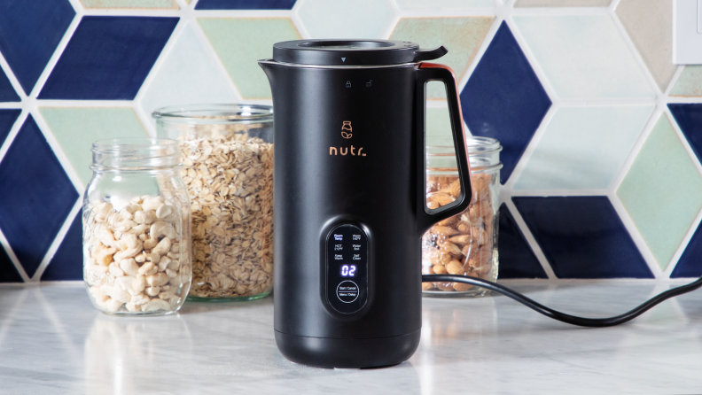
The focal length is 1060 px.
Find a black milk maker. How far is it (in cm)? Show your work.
Location: (352, 197)
Endpoints: (344, 367), (360, 40)
Apparent size = √((360 − 344)² + (367 − 40)²) = 327 px
Actual size ≈ 24.8 cm
Distance from the camera = focal length × actual size ÷ apparent size = 1060 × 24.8 ÷ 327 = 80.4 cm
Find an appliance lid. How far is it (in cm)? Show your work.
Location: (351, 52)
Endpoints: (273, 52), (445, 52)
Apparent size = 445 − 273 = 172 px
Actual size ≈ 12.8 cm
Distance from the camera = focal length × actual size ÷ apparent size = 1060 × 12.8 ÷ 172 = 78.9 cm
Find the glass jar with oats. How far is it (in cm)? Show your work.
Location: (227, 195)
Endpoints: (216, 104), (239, 299)
Apparent size = √((239 − 216)² + (299 − 104)²) = 196 px
Actual size ≈ 18.5 cm
Distance from the camera = focal length × actual size ÷ apparent size = 1060 × 18.5 ÷ 196 = 100.1 cm
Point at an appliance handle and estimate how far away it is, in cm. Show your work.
Location: (458, 146)
Endpoints: (437, 65), (442, 219)
Apparent size = √((442 − 437)² + (219 − 65)²) = 154 px
Actual size ≈ 11.9 cm
Distance from the camera = focal length × actual size ÷ apparent size = 1060 × 11.9 ÷ 154 = 81.9 cm
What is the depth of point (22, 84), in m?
1.076
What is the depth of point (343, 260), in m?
0.806
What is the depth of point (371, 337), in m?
0.812
